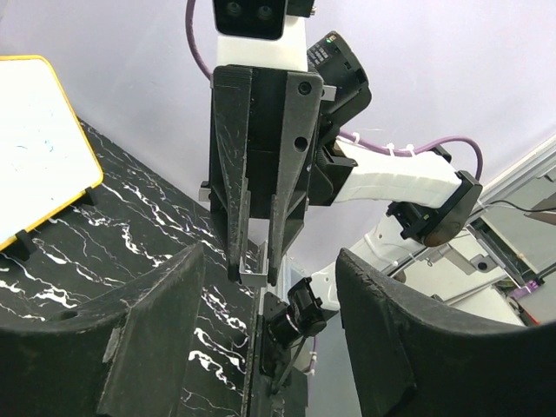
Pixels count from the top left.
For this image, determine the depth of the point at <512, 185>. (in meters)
0.772
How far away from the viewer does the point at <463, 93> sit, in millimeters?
696
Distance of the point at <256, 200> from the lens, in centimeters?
23.6
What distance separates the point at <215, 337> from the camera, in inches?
22.5
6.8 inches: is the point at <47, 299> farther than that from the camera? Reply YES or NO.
YES
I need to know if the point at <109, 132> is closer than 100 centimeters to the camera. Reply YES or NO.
YES
